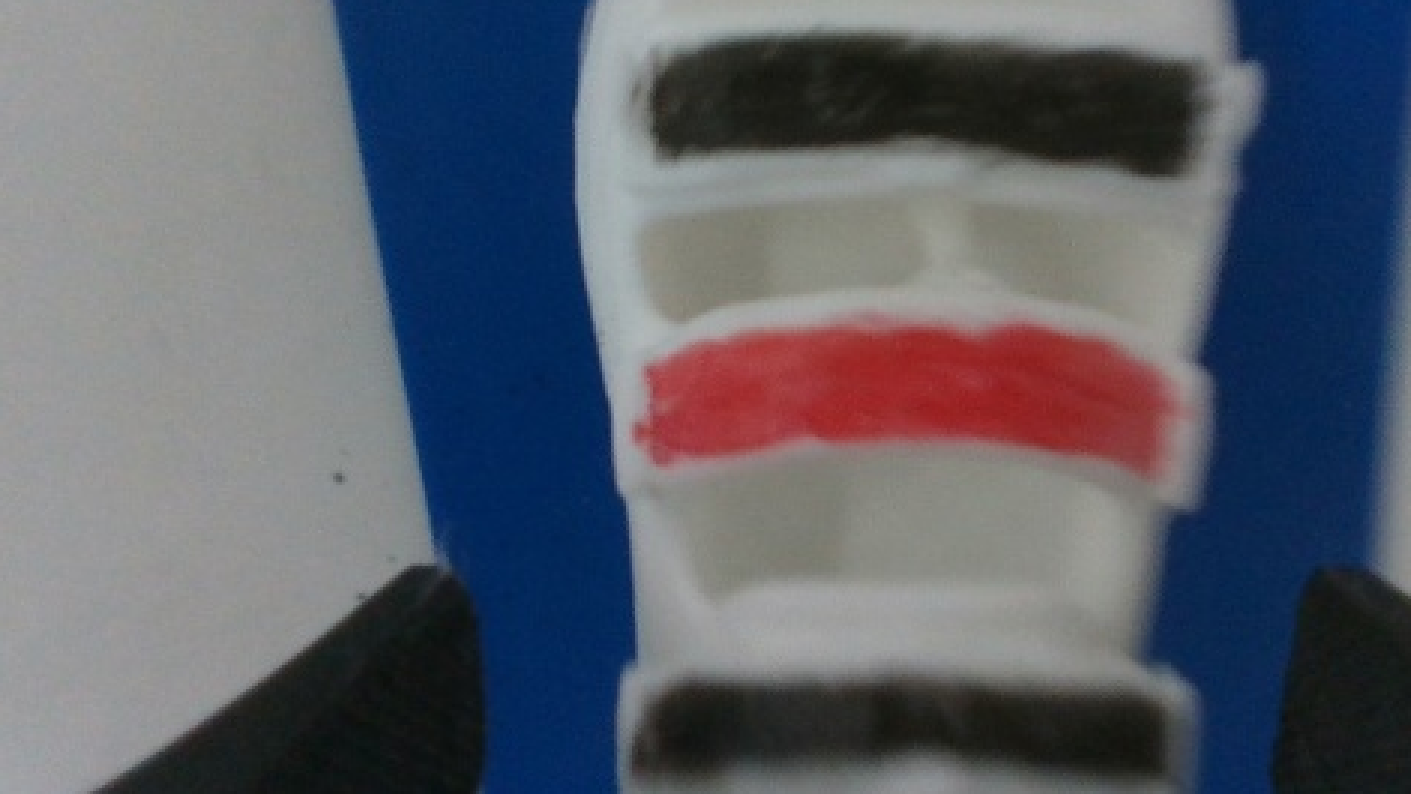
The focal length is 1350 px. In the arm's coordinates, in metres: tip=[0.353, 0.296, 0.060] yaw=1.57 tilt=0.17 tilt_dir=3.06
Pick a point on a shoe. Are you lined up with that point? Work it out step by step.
Shoe: at (900, 217)
Where the gripper would land: (888, 663)
Offset right in the image ≈ 0.000 m
Offset up in the image ≈ 0.039 m
Image right, in the arm's axes = (cos(yaw), sin(yaw)) = (cos(1.57), sin(1.57)) = (0.001, 1.000)
Image up, in the arm's axes = (-sin(yaw), cos(yaw)) = (-1.000, 0.001)
Move = offset right × image right + offset up × image up = 0.000 × (0.001, 1.000) + 0.039 × (-1.000, 0.001) = (-0.039, 0.000) m
New position = tip + move = (0.353, 0.296) + (-0.039, 0.000) = (0.314, 0.296) m
Length of the move = √((-0.039)² + 0.000²) = 0.039 m
Lined up (within 0.02 m)? 0.039 ≥ 0.02, so no
